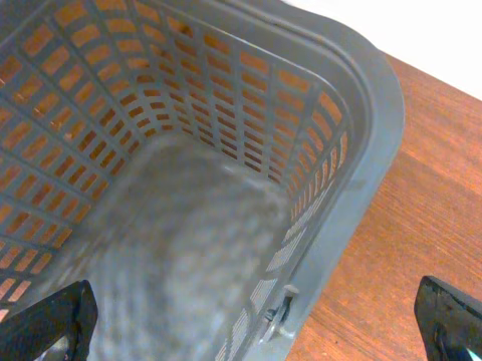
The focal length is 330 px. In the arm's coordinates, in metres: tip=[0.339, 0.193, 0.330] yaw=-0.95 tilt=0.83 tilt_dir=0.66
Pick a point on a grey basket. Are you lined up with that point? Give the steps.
Grey basket: at (77, 76)
Where the gripper would land if lowered vertically: (261, 301)
Offset right in the image ≈ -0.195 m
Offset up in the image ≈ 0.218 m
Image right, in the arm's axes = (cos(yaw), sin(yaw)) = (cos(-0.95), sin(-0.95)) = (0.582, -0.813)
Image up, in the arm's axes = (-sin(yaw), cos(yaw)) = (0.813, 0.582)
Move = offset right × image right + offset up × image up = -0.195 × (0.582, -0.813) + 0.218 × (0.813, 0.582) = (0.064, 0.285) m
Goal = tip + move = (0.339, 0.193) + (0.064, 0.285) = (0.403, 0.478) m
Length of the move = √(0.064² + 0.285²) = 0.292 m
Lined up (within 0.02 m)? 0.292 ≥ 0.02, so no
